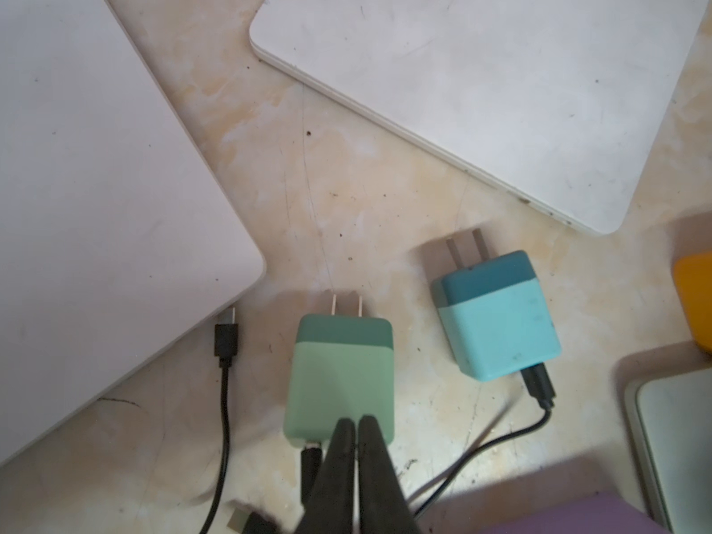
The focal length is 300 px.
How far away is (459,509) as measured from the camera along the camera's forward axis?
14.2 cm

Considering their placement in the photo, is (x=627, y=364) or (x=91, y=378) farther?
(x=627, y=364)

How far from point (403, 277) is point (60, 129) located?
18.3cm

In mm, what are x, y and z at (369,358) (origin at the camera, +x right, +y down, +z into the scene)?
(5, 34, 119)

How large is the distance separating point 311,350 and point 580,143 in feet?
0.53

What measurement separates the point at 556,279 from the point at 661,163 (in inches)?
3.52

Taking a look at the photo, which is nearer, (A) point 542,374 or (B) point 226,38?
(A) point 542,374

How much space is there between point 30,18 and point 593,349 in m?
0.33

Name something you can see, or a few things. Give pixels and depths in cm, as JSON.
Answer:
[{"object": "green charger", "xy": [341, 370], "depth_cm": 11.7}, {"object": "blue charger", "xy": [495, 319], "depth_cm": 12.8}, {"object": "tabletop", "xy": [339, 185], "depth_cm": 16.0}]

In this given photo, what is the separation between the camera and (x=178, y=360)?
0.15 meters

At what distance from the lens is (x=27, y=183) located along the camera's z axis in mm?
141

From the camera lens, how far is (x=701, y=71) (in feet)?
0.58

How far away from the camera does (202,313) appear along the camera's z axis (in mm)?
136

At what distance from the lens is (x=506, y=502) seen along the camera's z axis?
143 millimetres

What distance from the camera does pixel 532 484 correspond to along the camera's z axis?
5.70 inches

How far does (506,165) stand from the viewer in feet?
0.49

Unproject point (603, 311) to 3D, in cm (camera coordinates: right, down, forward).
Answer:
(12.7, 2.2, 15.6)
